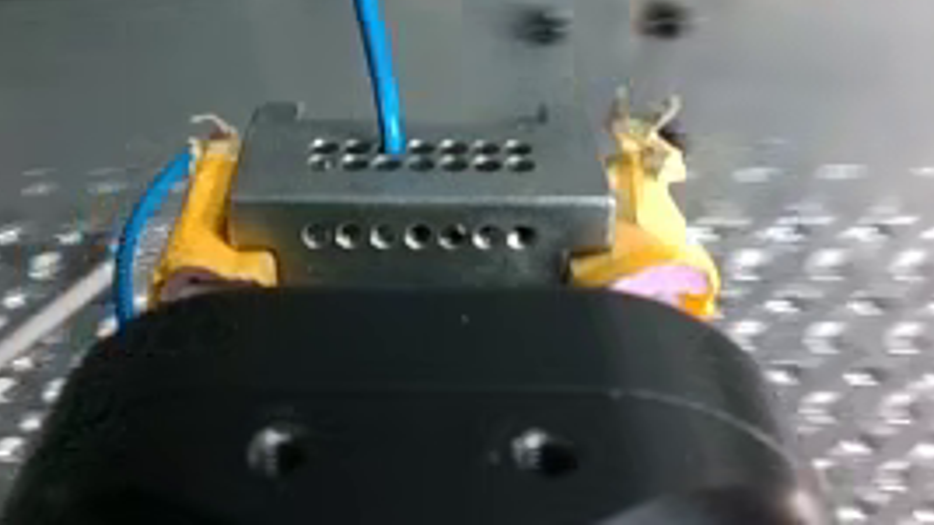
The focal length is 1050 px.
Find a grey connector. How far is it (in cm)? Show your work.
Pixel: (414, 187)
Opposite edges: (232, 196), (610, 196)
Span in pixels = 610 - 232 = 378 px
Real span ≈ 4.3 cm
Distance from the camera = focal length × real span / span in pixels = 1050 × 4.3 / 378 = 11.9 cm
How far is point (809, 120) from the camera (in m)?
0.28
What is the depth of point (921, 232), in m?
0.28
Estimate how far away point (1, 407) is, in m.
0.35
